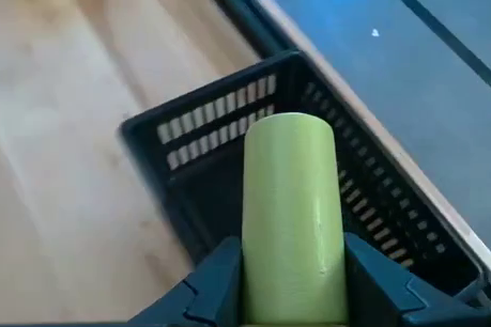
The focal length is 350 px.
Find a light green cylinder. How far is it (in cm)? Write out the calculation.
Position in the image: (293, 243)
Edge pixels: (292, 113), (295, 325)
Size in the image = sqrt((295 - 292)^2 + (325 - 113)^2) = 212 px
Real size ≈ 6.0 cm
Depth = focal length * real size / size in the image = 350 * 6.0 / 212 = 9.9 cm
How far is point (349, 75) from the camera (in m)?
1.381
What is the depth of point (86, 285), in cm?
19.1
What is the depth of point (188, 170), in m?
0.217
